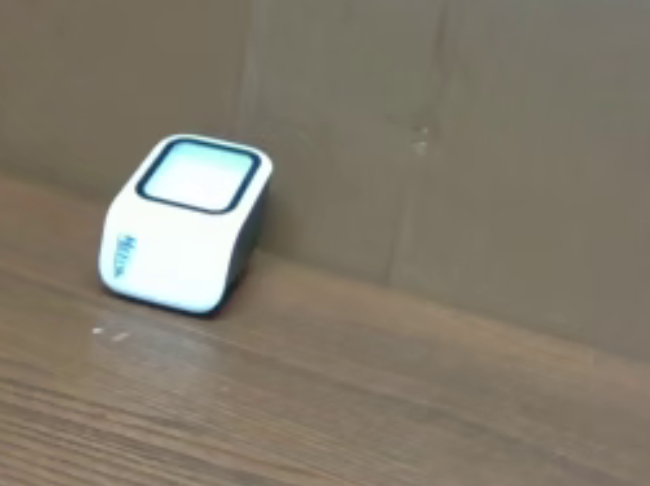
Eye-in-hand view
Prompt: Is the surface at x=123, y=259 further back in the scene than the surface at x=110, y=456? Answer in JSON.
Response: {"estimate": true}

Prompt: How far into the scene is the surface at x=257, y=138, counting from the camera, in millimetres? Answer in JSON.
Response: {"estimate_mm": 667}

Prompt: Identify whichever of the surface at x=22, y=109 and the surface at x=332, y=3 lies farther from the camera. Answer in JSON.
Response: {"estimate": "surface at x=22, y=109"}

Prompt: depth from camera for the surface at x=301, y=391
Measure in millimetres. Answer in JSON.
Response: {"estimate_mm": 492}

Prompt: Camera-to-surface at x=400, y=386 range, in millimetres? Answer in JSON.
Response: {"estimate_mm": 515}

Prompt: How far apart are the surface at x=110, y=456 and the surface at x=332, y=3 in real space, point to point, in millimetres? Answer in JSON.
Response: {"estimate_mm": 367}

